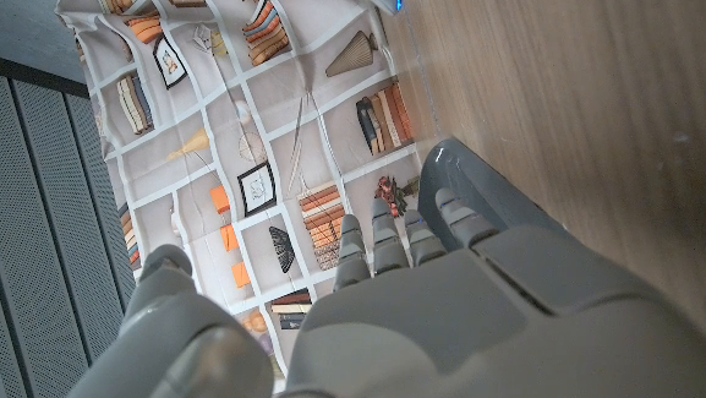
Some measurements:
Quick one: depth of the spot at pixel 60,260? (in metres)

The range from the camera to the spot at pixel 60,260 is 1.135m.

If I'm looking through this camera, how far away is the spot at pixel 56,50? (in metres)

The camera is separated from the spot at pixel 56,50 by 1.208m.

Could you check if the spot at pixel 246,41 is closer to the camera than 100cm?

Yes.

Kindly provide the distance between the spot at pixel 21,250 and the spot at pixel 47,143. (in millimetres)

The direct distance between the spot at pixel 21,250 and the spot at pixel 47,143 works out to 467mm.

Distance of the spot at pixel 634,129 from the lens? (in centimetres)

Measured from the camera, the spot at pixel 634,129 is 9.4cm away.

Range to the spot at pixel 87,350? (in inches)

In this image, the depth of the spot at pixel 87,350 is roughly 44.5in.

